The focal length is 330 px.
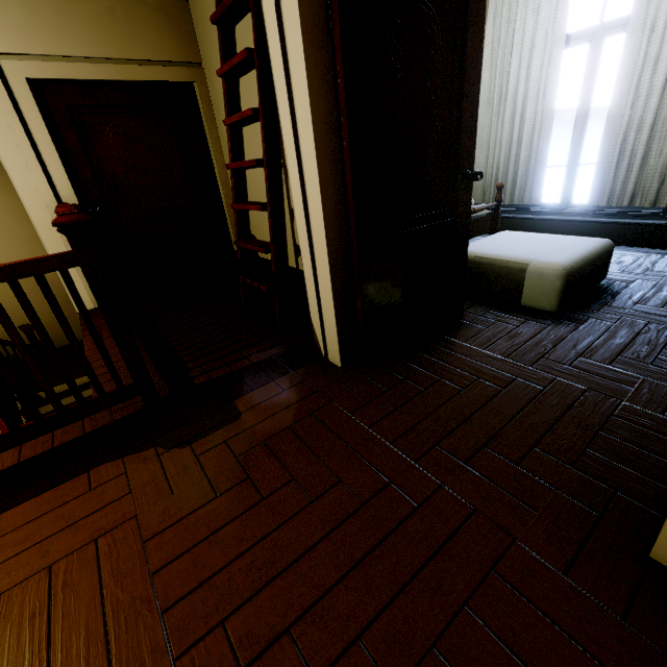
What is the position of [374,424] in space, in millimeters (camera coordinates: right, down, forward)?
(203, 449, 1643)

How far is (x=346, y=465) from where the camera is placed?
1443mm

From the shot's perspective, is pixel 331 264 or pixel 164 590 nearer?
pixel 164 590

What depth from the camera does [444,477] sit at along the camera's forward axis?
134cm

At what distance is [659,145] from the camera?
3.08 m

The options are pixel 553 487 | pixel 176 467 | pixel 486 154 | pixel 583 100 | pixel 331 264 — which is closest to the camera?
pixel 553 487

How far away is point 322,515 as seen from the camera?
1.25 m

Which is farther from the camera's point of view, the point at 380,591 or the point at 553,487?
the point at 553,487

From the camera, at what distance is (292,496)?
1336 millimetres

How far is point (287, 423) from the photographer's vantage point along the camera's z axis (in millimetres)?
1719

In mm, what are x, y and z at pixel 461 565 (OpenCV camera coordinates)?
(402, 731, 1051)

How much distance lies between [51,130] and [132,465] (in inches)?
138

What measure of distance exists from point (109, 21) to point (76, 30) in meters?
0.32

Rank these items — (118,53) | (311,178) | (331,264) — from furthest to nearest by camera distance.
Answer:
(118,53) → (331,264) → (311,178)

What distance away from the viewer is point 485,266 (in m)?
2.64

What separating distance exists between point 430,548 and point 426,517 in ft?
0.36

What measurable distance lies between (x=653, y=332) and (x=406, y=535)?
2.11m

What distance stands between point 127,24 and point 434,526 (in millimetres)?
4803

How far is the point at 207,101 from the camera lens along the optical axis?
12.5 ft

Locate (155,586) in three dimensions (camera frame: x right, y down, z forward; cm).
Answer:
(-58, 83, 109)

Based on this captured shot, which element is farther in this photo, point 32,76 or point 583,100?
point 583,100

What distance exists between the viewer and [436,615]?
0.95 m

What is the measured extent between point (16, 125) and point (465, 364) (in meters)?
4.28
